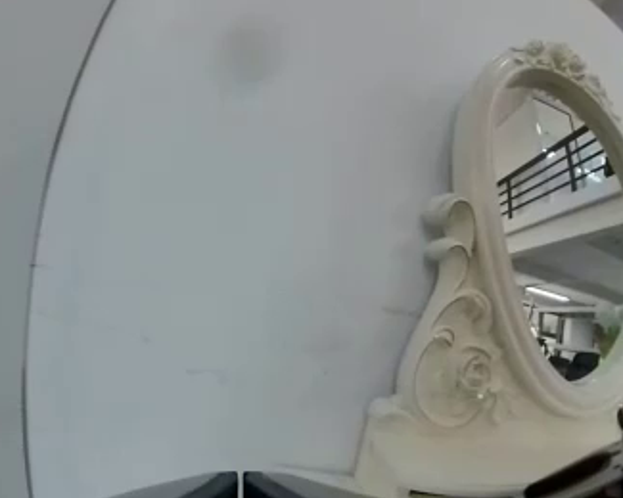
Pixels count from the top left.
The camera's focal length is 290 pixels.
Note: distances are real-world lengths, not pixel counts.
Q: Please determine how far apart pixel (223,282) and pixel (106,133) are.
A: Approximately 36.9 cm.
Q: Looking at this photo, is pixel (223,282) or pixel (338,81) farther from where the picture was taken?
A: Pixel (338,81) is deeper.
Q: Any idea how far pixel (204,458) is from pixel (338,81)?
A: About 66.5 cm apart.
